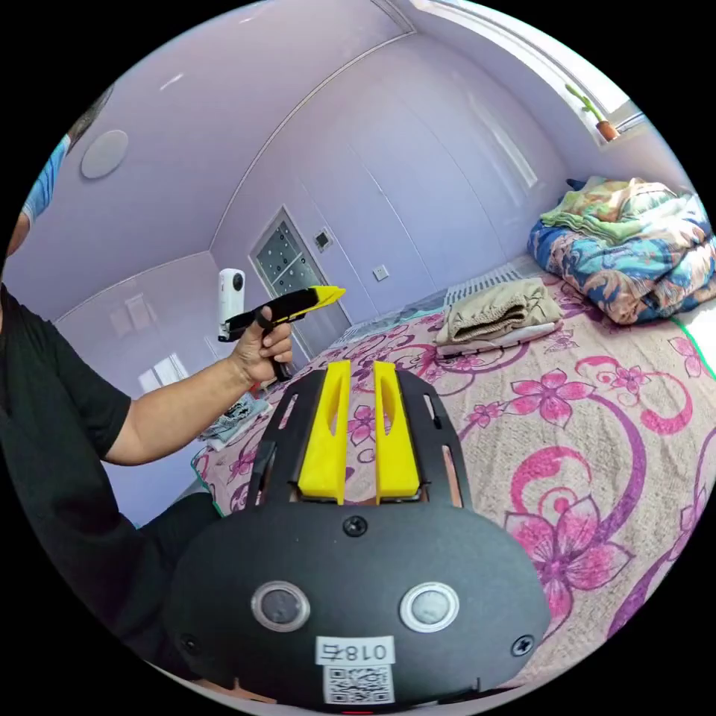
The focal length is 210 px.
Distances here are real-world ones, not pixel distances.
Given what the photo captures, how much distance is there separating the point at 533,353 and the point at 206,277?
322.4cm

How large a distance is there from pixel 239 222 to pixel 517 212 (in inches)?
99.09

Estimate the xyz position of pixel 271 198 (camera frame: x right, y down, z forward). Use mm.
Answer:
(-810, -1509, 1459)

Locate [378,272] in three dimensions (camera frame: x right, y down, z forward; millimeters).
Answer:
(127, -652, 1418)

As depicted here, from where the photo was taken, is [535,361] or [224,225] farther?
[224,225]

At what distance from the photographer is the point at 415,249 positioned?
3.991 ft

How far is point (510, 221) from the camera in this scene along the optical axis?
2.813 feet

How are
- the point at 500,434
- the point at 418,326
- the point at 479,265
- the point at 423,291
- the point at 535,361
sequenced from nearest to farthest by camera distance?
the point at 500,434, the point at 535,361, the point at 418,326, the point at 479,265, the point at 423,291

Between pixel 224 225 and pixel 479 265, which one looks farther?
pixel 224 225

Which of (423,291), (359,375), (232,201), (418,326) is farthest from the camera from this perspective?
(232,201)

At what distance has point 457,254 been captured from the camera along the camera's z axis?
1110mm

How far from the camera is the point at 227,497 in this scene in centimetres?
36.9

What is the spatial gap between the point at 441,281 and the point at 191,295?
278.9cm

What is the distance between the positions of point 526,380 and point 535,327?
13.5 centimetres

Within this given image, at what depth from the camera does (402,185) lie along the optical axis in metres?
1.024

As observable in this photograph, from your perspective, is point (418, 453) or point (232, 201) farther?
point (232, 201)

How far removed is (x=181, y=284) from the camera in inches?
77.05

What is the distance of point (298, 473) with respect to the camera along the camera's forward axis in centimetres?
6.3

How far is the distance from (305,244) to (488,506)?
192.4cm

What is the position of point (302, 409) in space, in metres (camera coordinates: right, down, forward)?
(-0.025, 0.019, 0.086)

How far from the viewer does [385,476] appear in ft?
0.206

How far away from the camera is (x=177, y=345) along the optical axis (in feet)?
6.195

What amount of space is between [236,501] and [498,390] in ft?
1.737
